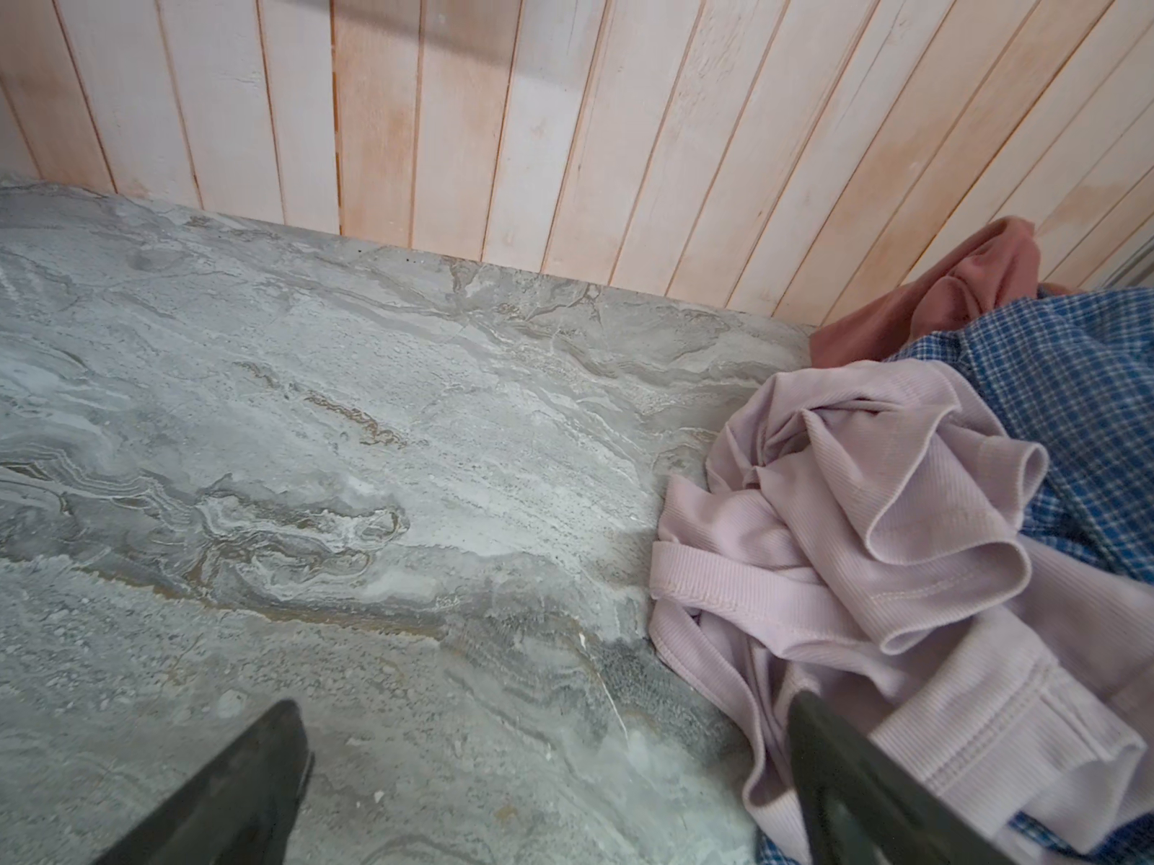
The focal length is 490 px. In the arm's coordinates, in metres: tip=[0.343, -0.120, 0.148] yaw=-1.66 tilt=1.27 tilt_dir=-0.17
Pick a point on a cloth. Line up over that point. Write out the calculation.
Cloth: pixel (984, 274)
Spot straight below the gripper: (459, 850)
Offset right in the image ~ 0.284 m
Offset up in the image ~ 0.252 m
Image right, in the arm's axes = (cos(yaw), sin(yaw)) = (cos(-1.66), sin(-1.66)) = (-0.089, -0.996)
Image up, in the arm's axes = (-sin(yaw), cos(yaw)) = (0.996, -0.089)
Move = offset right * image right + offset up * image up = 0.284 * (-0.089, -0.996) + 0.252 * (0.996, -0.089) = (0.226, -0.305) m
New position = tip + move = (0.343, -0.120) + (0.226, -0.305) = (0.569, -0.425) m
Length of the move = sqrt(0.226**2 + (-0.305)**2) = 0.380 m
Already lined up (within 0.02 m)? 0.380 >= 0.02, so no
